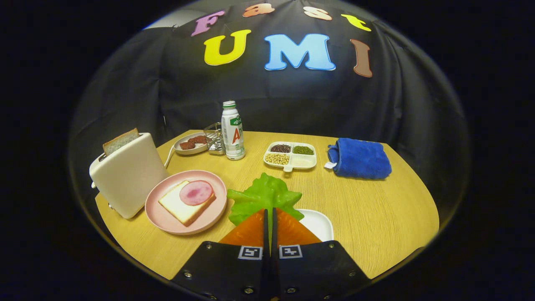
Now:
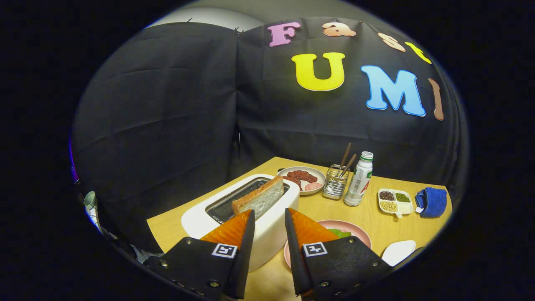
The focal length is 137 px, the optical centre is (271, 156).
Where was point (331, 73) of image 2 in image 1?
[233, 48]
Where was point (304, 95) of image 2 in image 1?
[211, 71]
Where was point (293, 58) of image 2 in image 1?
[205, 42]
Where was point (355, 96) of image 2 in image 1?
[256, 63]
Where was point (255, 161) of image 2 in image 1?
hidden
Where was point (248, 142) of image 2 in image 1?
[169, 122]
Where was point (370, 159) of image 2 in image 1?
[232, 106]
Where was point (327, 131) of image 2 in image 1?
[228, 98]
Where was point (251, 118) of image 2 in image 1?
[170, 100]
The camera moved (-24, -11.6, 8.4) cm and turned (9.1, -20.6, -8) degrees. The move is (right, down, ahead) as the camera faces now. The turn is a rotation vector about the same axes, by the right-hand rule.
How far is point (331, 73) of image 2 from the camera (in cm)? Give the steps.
Same point in image 1: (233, 48)
Lens distortion: too large to triangulate
Depth ≈ 56.9 cm
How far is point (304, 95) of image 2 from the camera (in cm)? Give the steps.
Same point in image 1: (211, 71)
Lens distortion: too large to triangulate
Depth ≈ 70.0 cm
